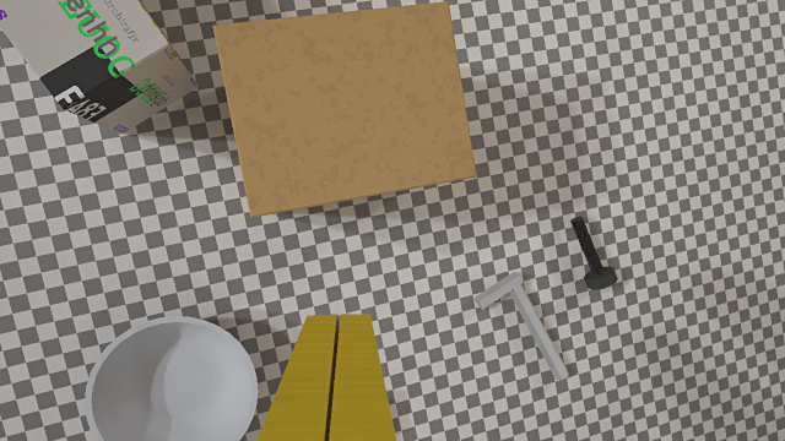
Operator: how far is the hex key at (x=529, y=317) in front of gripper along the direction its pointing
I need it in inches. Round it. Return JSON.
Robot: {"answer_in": 6}
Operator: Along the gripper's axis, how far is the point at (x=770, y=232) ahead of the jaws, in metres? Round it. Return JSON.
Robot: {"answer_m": 0.21}
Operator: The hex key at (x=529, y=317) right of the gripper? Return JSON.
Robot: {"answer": true}
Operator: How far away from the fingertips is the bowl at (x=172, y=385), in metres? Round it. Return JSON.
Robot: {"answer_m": 0.20}
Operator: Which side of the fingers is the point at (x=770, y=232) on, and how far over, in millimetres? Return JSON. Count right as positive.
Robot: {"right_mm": 290}
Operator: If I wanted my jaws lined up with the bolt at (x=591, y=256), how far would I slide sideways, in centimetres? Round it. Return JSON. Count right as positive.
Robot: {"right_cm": 14}
